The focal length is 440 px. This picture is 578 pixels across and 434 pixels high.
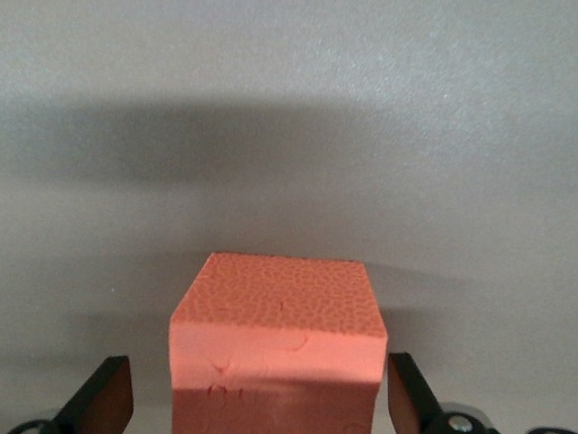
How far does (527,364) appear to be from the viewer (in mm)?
176

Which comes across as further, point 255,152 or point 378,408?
point 378,408

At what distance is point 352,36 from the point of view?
0.149 m

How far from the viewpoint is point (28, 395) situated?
0.620 feet

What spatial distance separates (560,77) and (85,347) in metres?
0.209

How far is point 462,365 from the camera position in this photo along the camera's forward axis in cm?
17.7

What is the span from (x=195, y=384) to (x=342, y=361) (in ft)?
0.137

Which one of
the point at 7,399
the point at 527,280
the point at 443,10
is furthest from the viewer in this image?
the point at 7,399

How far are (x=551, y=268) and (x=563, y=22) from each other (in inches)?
3.49

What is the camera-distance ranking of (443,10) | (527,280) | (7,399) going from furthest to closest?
1. (7,399)
2. (527,280)
3. (443,10)

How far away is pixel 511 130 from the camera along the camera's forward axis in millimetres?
155

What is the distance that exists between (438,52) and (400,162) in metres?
0.040

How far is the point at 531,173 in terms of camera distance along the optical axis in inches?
6.22

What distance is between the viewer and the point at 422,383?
0.129 metres

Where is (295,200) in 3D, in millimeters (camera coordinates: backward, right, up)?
(-164, 3, 6)

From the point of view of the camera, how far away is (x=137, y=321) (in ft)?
0.586

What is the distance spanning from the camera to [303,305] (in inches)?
5.29

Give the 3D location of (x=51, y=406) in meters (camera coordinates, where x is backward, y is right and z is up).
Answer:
(-0.190, -0.103, -0.082)

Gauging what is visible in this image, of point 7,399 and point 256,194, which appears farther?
point 7,399

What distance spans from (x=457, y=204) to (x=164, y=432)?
15.5cm

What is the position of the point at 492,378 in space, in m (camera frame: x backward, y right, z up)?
(-0.178, 0.083, -0.066)

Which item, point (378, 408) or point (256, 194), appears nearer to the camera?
point (256, 194)
